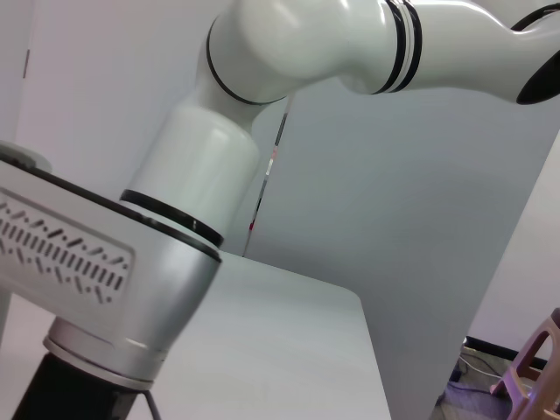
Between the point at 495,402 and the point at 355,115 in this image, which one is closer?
the point at 355,115

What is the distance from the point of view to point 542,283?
238.1 centimetres

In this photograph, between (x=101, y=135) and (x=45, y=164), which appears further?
(x=101, y=135)

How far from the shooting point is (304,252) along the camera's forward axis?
87.5 centimetres

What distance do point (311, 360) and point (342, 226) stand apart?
30.4 centimetres

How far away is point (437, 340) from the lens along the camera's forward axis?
2.948 ft

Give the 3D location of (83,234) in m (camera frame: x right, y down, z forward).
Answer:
(-0.092, 0.010, 0.260)

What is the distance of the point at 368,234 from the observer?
85.7 cm

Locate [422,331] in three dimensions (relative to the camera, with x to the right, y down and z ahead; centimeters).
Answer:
(24.7, 19.7, 89.6)

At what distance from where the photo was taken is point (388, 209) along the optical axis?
84.3cm

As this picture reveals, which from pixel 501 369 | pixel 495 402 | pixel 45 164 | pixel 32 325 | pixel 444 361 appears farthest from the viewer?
pixel 501 369

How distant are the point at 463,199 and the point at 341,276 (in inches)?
8.90

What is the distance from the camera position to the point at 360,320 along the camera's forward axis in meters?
0.734

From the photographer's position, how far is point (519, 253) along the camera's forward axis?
2.345 metres

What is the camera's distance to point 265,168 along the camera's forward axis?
84.7 cm

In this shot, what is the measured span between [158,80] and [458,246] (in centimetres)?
53.1

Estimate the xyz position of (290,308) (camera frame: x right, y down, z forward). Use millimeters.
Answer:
(21, 126, 704)

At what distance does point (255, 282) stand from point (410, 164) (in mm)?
300

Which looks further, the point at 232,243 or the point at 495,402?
the point at 495,402

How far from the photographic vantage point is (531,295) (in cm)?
240.1

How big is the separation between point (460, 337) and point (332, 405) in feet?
1.450

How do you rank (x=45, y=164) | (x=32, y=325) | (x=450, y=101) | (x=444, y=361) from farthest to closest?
1. (x=444, y=361)
2. (x=450, y=101)
3. (x=32, y=325)
4. (x=45, y=164)

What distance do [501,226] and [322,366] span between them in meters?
0.410
